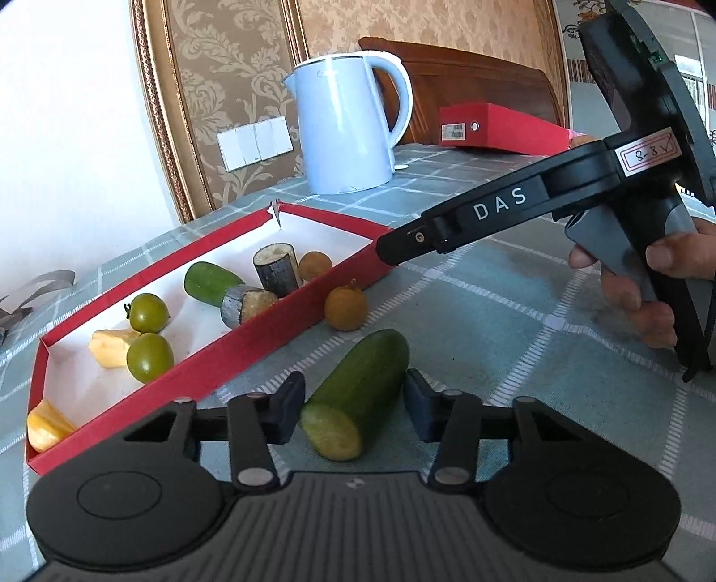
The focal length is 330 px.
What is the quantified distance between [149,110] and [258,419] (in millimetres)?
676

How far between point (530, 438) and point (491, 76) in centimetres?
162.7

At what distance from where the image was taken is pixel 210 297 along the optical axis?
0.256m

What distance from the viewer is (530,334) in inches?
7.43

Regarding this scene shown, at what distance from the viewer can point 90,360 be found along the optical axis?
23.2cm

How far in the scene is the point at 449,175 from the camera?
52.7 cm

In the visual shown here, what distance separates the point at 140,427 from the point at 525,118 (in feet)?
2.618

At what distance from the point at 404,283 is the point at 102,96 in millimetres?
752

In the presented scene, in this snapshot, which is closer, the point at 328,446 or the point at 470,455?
the point at 470,455

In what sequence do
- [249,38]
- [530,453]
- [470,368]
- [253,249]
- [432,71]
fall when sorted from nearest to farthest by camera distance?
[530,453] < [470,368] < [253,249] < [249,38] < [432,71]

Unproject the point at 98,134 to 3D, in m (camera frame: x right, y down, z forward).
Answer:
(-0.551, -0.355, 0.497)

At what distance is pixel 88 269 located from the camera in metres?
0.574

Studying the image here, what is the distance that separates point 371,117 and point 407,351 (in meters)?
0.455

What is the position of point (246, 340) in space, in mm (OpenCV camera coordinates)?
(-65, 25, 194)

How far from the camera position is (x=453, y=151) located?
0.699 metres

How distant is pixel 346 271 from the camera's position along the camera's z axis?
0.771ft

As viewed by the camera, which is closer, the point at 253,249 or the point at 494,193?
the point at 494,193

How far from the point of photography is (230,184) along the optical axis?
0.671m

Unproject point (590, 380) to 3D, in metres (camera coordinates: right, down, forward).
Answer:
(0.129, 0.045, 0.147)

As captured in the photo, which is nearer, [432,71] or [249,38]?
[249,38]

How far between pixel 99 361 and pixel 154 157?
592mm

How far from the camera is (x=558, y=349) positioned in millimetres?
173

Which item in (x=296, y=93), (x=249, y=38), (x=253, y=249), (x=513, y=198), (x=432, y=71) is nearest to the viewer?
(x=513, y=198)
